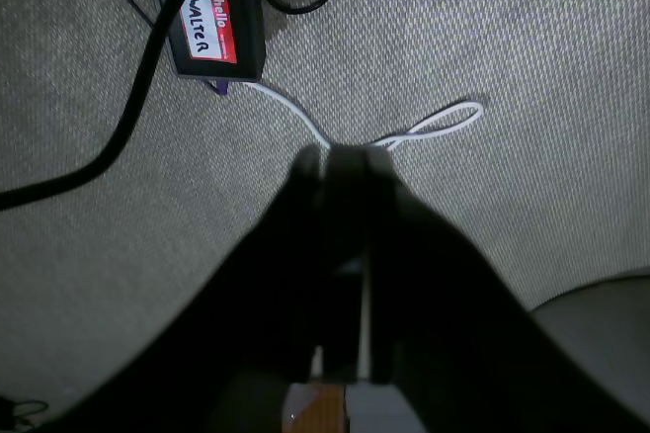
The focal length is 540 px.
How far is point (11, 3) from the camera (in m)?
0.625
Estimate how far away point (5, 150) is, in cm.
81.7
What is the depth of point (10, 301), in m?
1.171
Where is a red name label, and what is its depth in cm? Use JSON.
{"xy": [210, 28], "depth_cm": 54.8}
